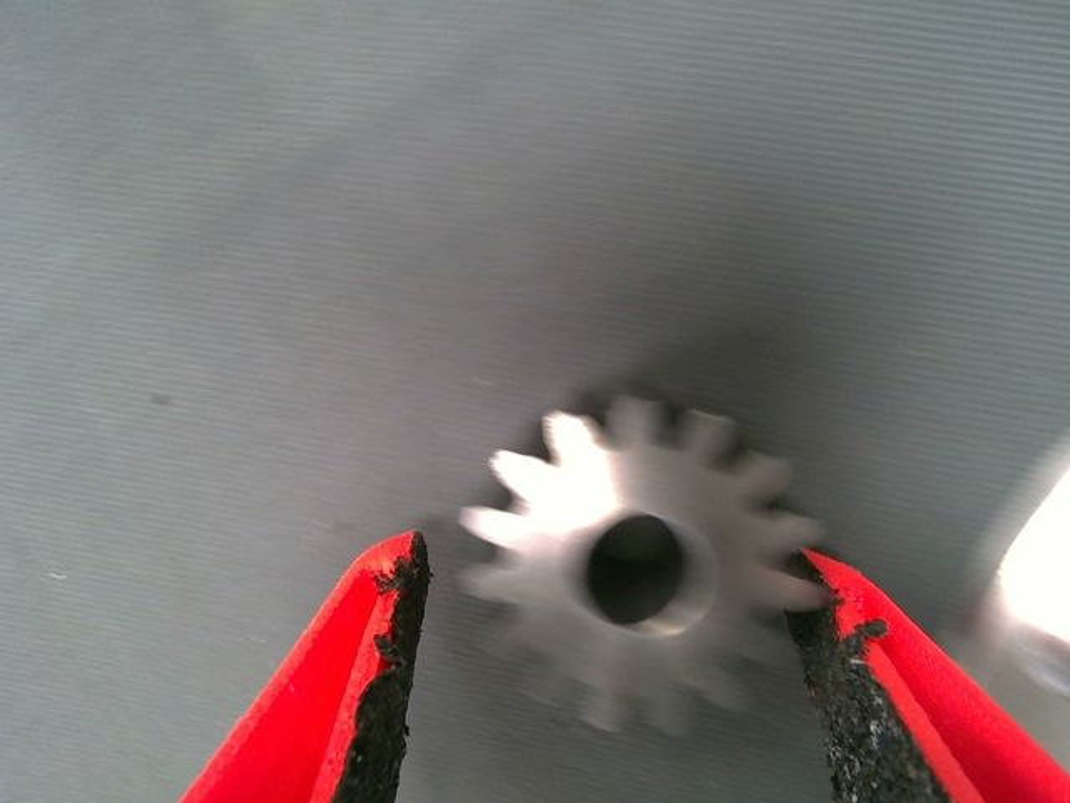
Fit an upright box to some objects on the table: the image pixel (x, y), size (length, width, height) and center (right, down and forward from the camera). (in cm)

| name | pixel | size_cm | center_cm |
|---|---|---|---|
| metal gear | [716, 504] | [5.2, 4.1, 2.1] | [1.8, 2.3, 8.9] |

